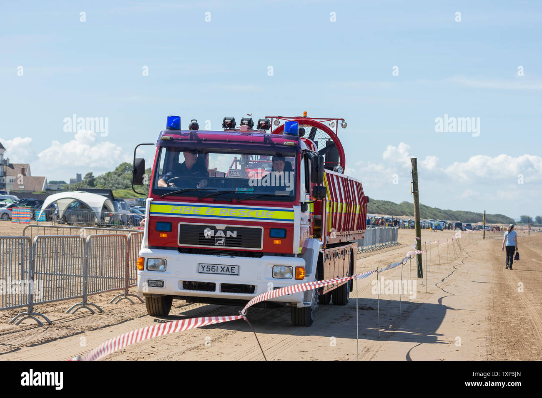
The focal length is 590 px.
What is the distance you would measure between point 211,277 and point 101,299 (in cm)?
404

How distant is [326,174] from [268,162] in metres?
2.24

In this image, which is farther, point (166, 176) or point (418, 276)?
point (418, 276)

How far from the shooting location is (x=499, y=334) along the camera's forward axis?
9.84 meters

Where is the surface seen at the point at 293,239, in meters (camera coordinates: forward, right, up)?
(8.95, 0.34, -0.61)

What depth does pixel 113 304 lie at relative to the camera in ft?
37.4

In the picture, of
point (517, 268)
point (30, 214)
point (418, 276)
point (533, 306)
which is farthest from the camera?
point (30, 214)

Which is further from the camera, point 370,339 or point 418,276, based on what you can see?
point 418,276

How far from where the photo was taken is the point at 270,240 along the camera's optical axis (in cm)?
895

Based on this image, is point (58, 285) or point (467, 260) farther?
point (467, 260)

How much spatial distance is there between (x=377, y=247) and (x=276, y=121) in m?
26.8

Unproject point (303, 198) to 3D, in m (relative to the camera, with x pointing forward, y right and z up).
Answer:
(9.32, 0.51, 0.01)

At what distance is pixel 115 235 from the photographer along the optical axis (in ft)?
39.0

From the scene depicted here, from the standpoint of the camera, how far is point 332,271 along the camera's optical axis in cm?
1136

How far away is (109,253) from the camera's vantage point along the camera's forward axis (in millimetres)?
11602

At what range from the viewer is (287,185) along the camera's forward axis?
9172 mm

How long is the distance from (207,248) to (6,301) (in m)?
3.08

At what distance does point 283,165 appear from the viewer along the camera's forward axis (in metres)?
9.26

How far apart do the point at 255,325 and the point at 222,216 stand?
2.19 metres

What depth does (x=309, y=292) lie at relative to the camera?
9.32 meters

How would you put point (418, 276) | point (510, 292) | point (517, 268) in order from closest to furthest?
point (510, 292) < point (418, 276) < point (517, 268)

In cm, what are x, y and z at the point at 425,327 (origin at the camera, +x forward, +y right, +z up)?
(1047, 273, -228)

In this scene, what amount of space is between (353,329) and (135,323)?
142 inches
